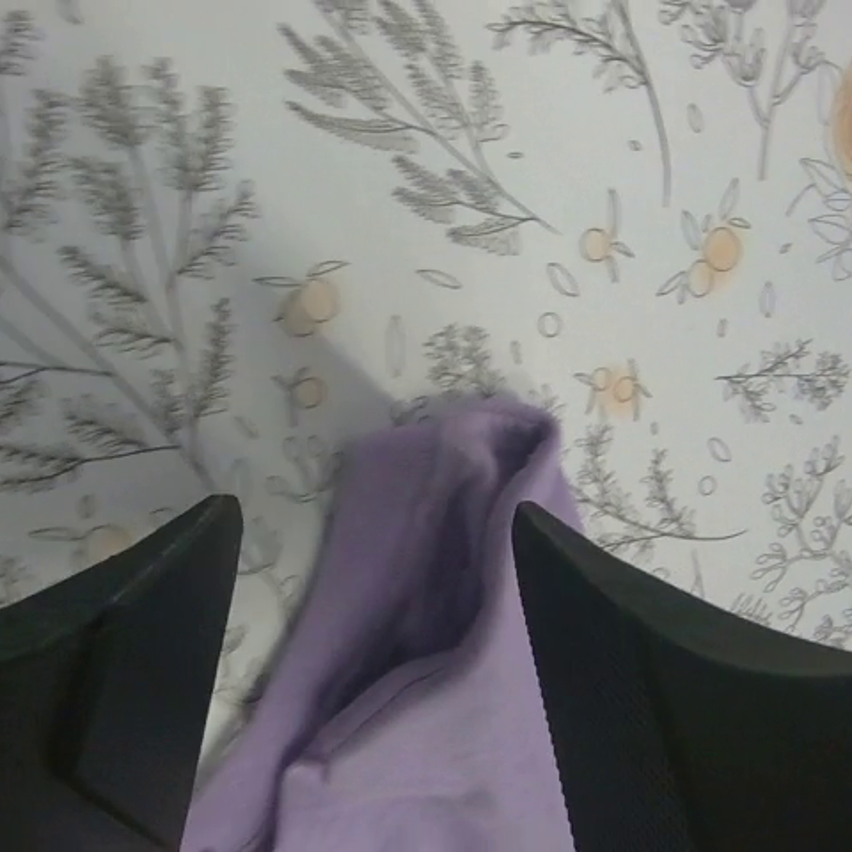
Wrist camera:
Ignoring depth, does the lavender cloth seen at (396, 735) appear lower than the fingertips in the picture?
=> Yes.
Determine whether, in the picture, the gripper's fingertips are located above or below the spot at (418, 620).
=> Above.
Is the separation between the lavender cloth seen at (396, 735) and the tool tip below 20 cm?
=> Yes.
